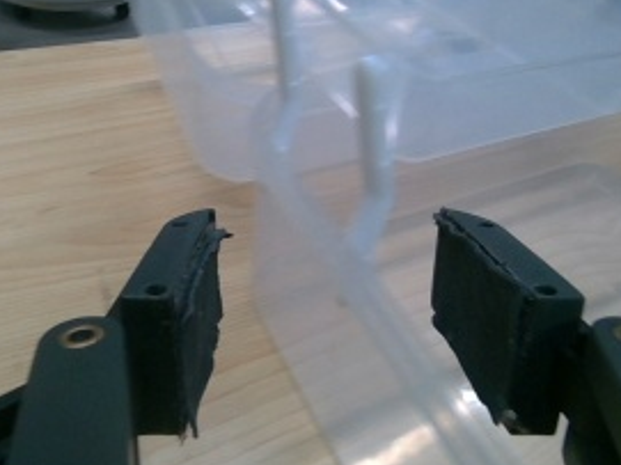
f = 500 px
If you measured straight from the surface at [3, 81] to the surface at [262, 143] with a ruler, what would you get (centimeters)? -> 29.1
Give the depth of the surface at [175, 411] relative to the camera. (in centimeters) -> 7.5
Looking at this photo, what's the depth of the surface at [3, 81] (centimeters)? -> 36.2
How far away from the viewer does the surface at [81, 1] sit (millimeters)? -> 1587
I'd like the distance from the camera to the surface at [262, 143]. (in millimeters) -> 187
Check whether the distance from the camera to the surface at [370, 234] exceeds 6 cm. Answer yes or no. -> yes
